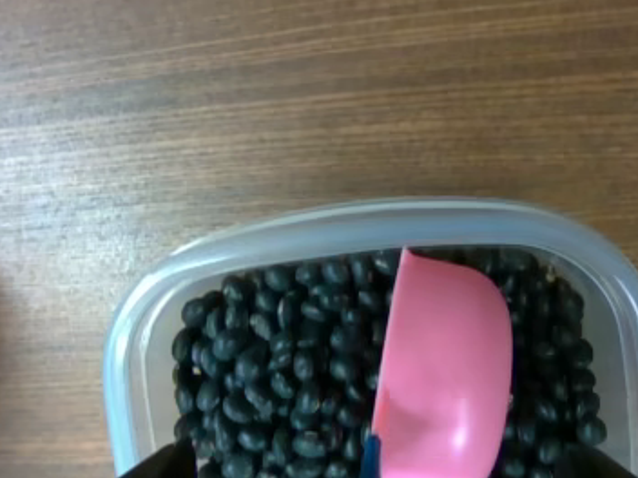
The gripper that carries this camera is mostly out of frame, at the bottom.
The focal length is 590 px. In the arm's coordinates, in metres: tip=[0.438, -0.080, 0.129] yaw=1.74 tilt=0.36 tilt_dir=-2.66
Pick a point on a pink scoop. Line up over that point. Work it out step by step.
Pink scoop: pixel (444, 384)
Where the gripper would land: (409, 378)
Gap right in the image ~ 0.009 m
Gap up in the image ~ -0.002 m
Image right, in the arm's axes = (cos(yaw), sin(yaw)) = (cos(1.74), sin(1.74)) = (-0.168, 0.986)
Image up, in the arm's axes = (-sin(yaw), cos(yaw)) = (-0.986, -0.168)
Move = gap right * image right + gap up * image up = 0.009 * (-0.168, 0.986) + (-0.002) * (-0.986, -0.168) = (0.000, 0.009) m
Goal = tip + move = (0.438, -0.080) + (0.000, 0.009) = (0.438, -0.071) m
Length of the move = sqrt(0.000**2 + 0.009**2) = 0.009 m
Lined up already (within 0.02 m)? 0.009 < 0.02, so yes
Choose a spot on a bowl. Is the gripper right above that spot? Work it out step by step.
Bowl: pixel (356, 227)
Where the gripper would land: (409, 378)
Gap right in the image ~ -0.016 m
Gap up in the image ~ 0.038 m
Image right, in the arm's axes = (cos(yaw), sin(yaw)) = (cos(1.74), sin(1.74)) = (-0.168, 0.986)
Image up, in the arm's axes = (-sin(yaw), cos(yaw)) = (-0.986, -0.168)
Move = gap right * image right + gap up * image up = -0.016 * (-0.168, 0.986) + 0.038 * (-0.986, -0.168) = (-0.035, -0.022) m
Goal = tip + move = (0.438, -0.080) + (-0.035, -0.022) = (0.403, -0.102) m
Length of the move = sqrt((-0.035)**2 + (-0.022)**2) = 0.041 m
Lined up (within 0.02 m)? 0.041 >= 0.02, so no
